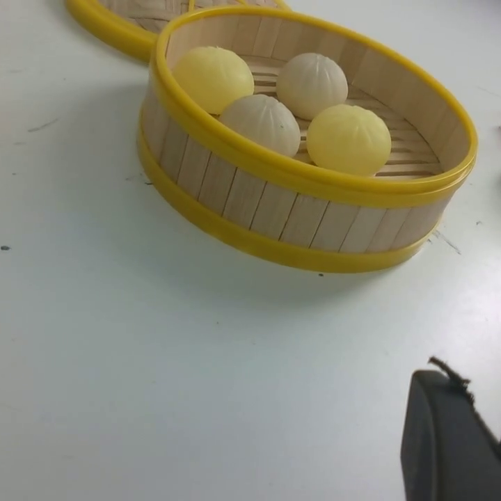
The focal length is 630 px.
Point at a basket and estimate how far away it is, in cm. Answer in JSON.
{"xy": [303, 208], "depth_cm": 35.0}
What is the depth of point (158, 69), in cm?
37.6
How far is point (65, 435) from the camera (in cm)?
26.0
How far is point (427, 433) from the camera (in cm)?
9.9
